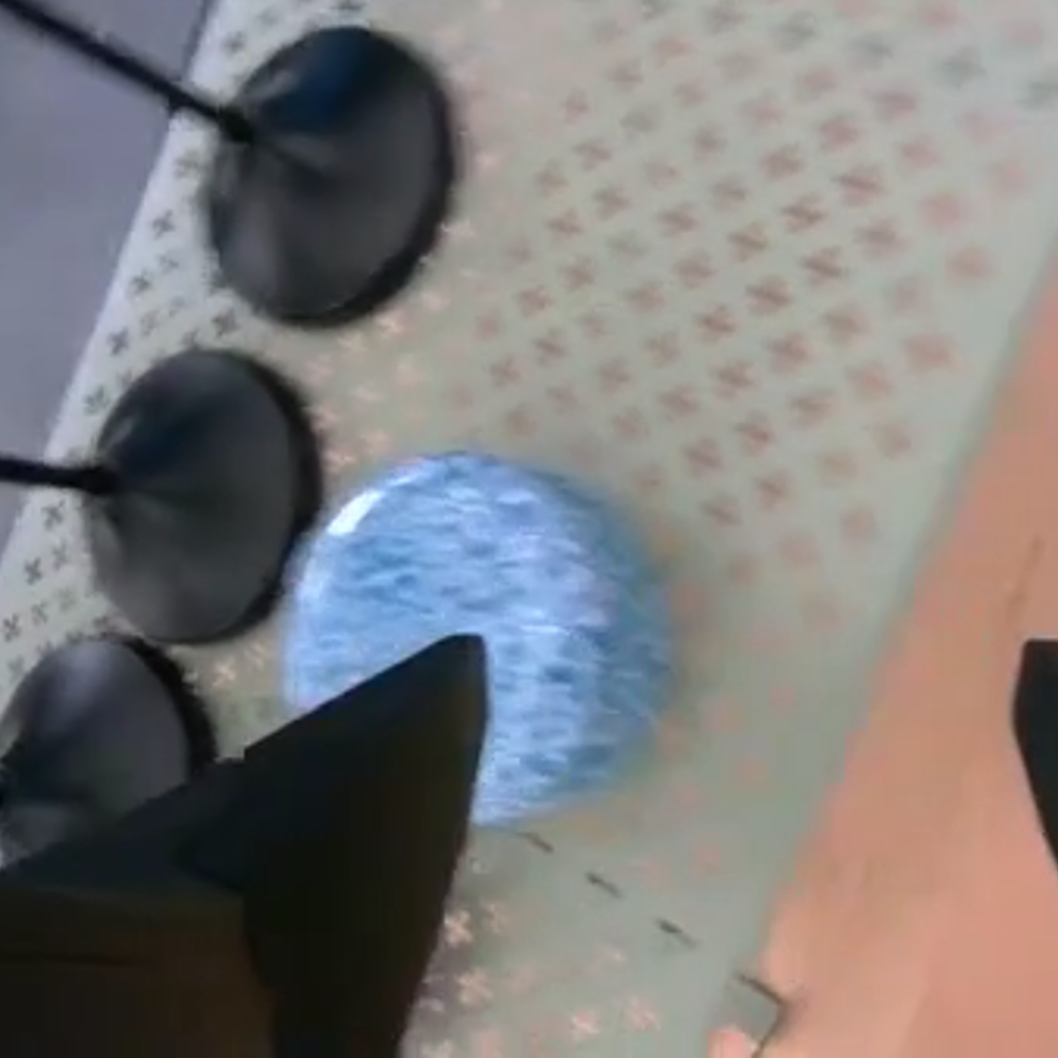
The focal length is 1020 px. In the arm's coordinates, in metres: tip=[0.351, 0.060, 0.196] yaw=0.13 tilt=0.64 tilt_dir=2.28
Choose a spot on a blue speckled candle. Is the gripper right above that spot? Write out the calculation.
Blue speckled candle: at (474, 546)
Where the gripper would land: (870, 682)
Gap right in the image ≈ -0.056 m
Gap up in the image ≈ 0.021 m
Image right, in the arm's axes = (cos(yaw), sin(yaw)) = (cos(0.13), sin(0.13)) = (0.992, 0.130)
Image up, in the arm's axes = (-sin(yaw), cos(yaw)) = (-0.130, 0.992)
Move = gap right × image right + gap up × image up = -0.056 × (0.992, 0.130) + 0.021 × (-0.130, 0.992) = (-0.058, 0.014) m
Goal = tip + move = (0.351, 0.060) + (-0.058, 0.014) = (0.293, 0.074) m
Distance to move = √((-0.058)² + 0.014²) = 0.060 m
Lined up (within 0.02 m)? 0.060 ≥ 0.02, so no
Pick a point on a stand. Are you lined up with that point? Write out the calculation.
Stand: at (195, 489)
Where the gripper would land: (870, 682)
Gap right in the image ≈ -0.140 m
Gap up in the image ≈ 0.040 m
Image right, in the arm's axes = (cos(yaw), sin(yaw)) = (cos(0.13), sin(0.13)) = (0.992, 0.130)
Image up, in the arm's axes = (-sin(yaw), cos(yaw)) = (-0.130, 0.992)
Move = gap right × image right + gap up × image up = -0.140 × (0.992, 0.130) + 0.040 × (-0.130, 0.992) = (-0.144, 0.021) m
Goal = tip + move = (0.351, 0.060) + (-0.144, 0.021) = (0.207, 0.081) m
Distance to move = √((-0.144)² + 0.021²) = 0.146 m
Lined up (within 0.02 m)? 0.146 ≥ 0.02, so no
